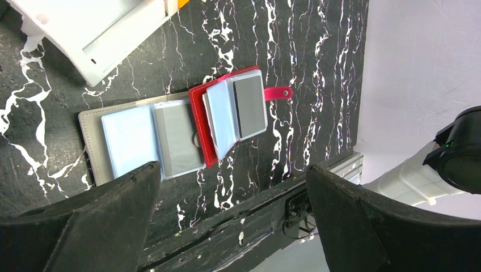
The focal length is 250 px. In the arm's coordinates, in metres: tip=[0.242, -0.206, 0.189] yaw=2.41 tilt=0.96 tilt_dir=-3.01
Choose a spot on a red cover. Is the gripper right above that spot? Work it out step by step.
Red cover: at (197, 90)
Where the gripper would land: (134, 133)
Offset right in the image ~ 0.075 m
Offset up in the image ~ 0.043 m
Image right, in the arm's axes = (cos(yaw), sin(yaw)) = (cos(2.41), sin(2.41)) = (-0.744, 0.668)
Image up, in the arm's axes = (-sin(yaw), cos(yaw)) = (-0.668, -0.744)
Move = offset right * image right + offset up * image up = 0.075 * (-0.744, 0.668) + 0.043 * (-0.668, -0.744) = (-0.085, 0.018) m
Target = tip + move = (0.242, -0.206) + (-0.085, 0.018) = (0.157, -0.188) m
Distance to move = sqrt((-0.085)**2 + 0.018**2) = 0.087 m
Lined up (within 0.02 m)? 0.087 >= 0.02, so no
